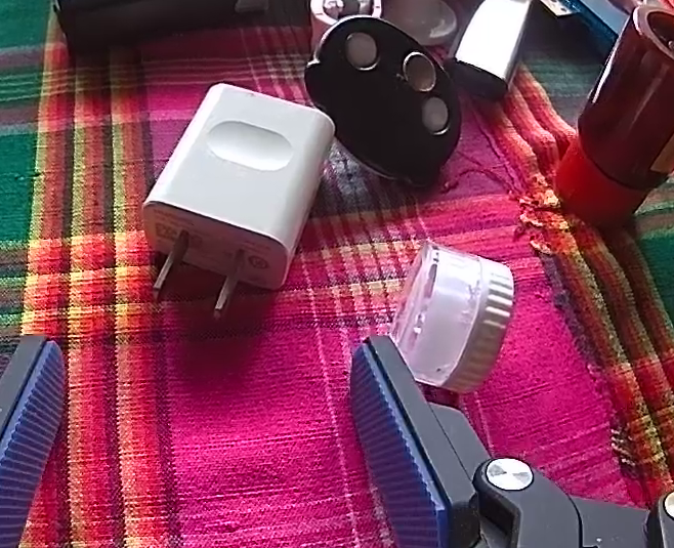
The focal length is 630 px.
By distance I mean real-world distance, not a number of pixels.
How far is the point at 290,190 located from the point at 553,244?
7.5cm

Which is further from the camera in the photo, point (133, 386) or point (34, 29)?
point (34, 29)

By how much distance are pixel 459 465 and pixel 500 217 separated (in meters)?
0.092

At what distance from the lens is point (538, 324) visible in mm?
148

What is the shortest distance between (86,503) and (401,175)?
106 millimetres

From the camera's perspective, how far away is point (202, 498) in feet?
0.369

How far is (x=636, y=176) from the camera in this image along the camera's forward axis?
154 mm

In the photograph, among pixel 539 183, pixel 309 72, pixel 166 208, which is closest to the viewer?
pixel 166 208

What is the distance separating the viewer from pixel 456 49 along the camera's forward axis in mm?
189

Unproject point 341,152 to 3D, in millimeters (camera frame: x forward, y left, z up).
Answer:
(167, -2, 32)

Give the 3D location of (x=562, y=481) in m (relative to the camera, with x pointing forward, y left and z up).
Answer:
(0.127, -0.050, -0.046)

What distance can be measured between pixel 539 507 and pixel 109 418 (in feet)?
0.268

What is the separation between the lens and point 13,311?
125mm

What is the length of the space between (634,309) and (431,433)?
0.301ft

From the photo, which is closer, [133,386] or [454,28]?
[133,386]

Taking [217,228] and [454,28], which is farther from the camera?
[454,28]

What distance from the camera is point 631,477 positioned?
0.426ft

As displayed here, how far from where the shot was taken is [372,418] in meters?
0.111

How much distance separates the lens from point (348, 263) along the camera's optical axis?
0.484 feet

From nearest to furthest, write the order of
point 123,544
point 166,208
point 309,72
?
point 123,544, point 166,208, point 309,72

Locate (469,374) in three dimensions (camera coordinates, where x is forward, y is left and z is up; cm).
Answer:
(12.1, -2.6, -2.0)

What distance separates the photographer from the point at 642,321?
0.505 feet
